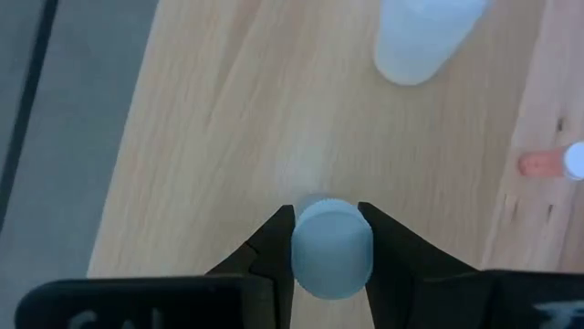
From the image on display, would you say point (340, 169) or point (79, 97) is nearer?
point (340, 169)

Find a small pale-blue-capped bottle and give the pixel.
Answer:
[331,249]

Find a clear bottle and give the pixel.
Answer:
(422, 37)

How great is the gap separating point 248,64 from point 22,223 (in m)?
1.470

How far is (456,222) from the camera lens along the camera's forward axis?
0.437 feet

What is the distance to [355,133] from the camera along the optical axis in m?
0.142

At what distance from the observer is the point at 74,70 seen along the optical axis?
113.7 centimetres

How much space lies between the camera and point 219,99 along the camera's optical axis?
155 millimetres

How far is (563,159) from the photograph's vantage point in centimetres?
20.5

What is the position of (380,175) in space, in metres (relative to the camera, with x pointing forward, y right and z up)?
(0.140, 0.040, -0.003)

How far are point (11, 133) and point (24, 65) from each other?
281mm

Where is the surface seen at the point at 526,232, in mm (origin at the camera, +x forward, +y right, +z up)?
(259, 205, -57)

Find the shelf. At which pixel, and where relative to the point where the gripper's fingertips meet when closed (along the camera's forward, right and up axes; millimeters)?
[219, 119], offset (45, -49, 44)

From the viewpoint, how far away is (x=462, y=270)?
0.060 meters

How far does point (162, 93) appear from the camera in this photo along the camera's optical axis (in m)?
0.160

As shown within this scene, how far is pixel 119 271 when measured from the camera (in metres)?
0.159

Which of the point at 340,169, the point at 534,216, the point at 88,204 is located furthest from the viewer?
the point at 88,204

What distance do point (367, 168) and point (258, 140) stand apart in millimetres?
56

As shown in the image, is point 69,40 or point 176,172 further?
point 69,40

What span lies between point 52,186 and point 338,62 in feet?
4.526
